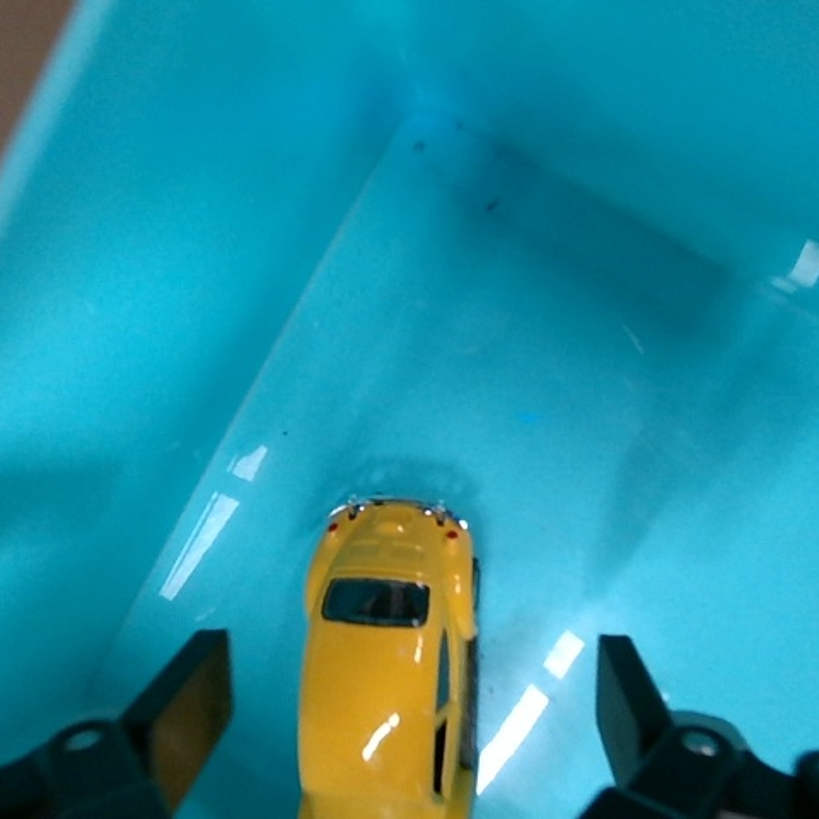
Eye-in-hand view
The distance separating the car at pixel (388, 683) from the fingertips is 15 millimetres.
